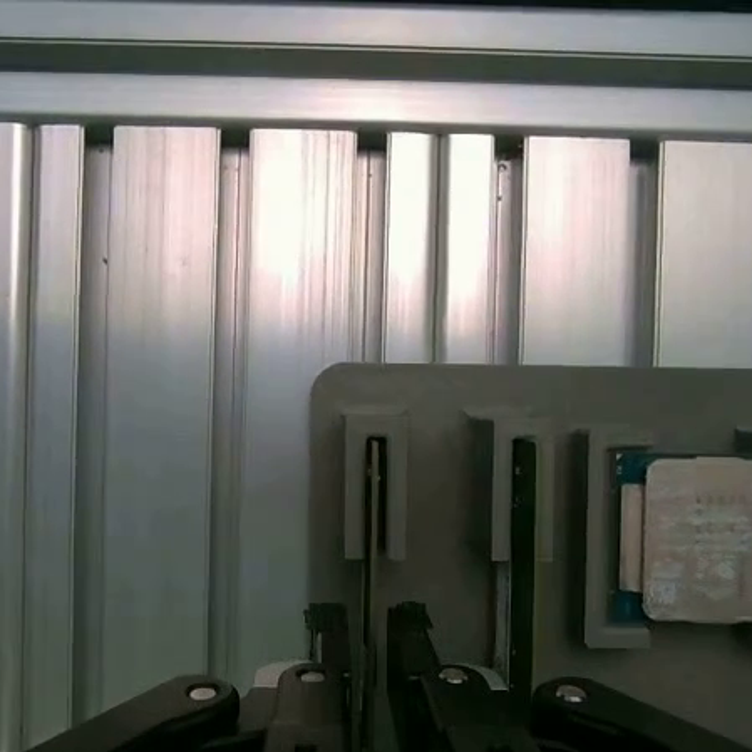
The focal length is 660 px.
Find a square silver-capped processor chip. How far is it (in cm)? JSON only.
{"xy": [715, 541], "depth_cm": 17.0}
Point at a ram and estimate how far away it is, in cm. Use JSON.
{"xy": [372, 504], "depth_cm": 15.8}
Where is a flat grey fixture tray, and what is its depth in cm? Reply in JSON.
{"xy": [456, 394], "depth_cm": 18.5}
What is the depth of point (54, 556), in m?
0.192
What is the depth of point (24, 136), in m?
0.192
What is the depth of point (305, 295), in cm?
19.2
